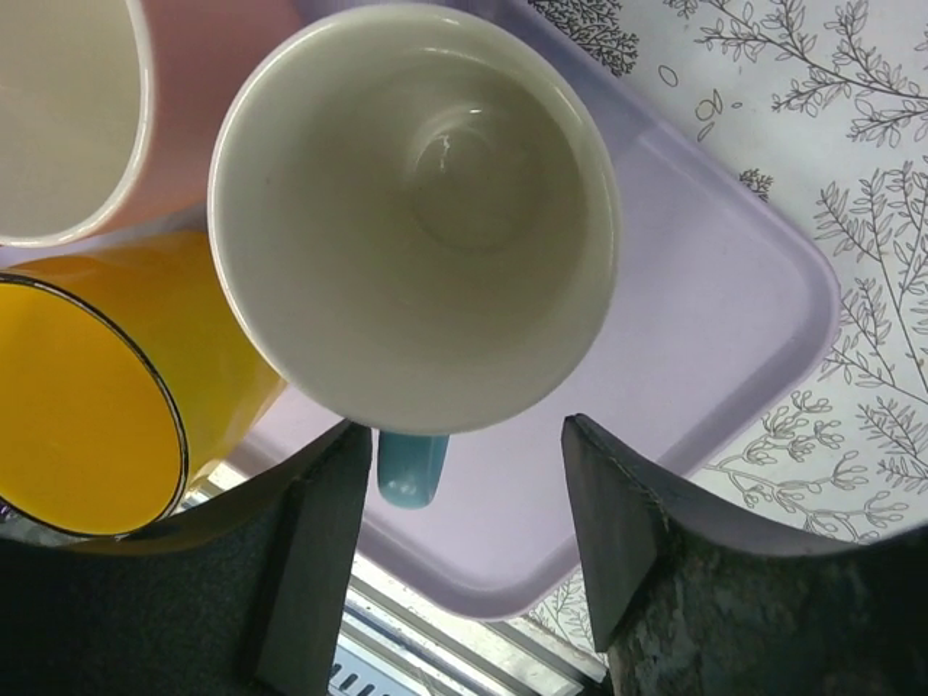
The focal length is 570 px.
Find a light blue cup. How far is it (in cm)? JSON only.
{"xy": [413, 218], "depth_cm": 19.5}
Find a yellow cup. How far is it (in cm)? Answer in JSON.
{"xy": [87, 392], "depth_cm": 19.1}
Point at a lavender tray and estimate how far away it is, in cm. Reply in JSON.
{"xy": [696, 363], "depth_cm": 21.5}
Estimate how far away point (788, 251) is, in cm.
19.4
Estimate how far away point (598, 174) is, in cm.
9.7
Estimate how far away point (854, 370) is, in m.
0.209
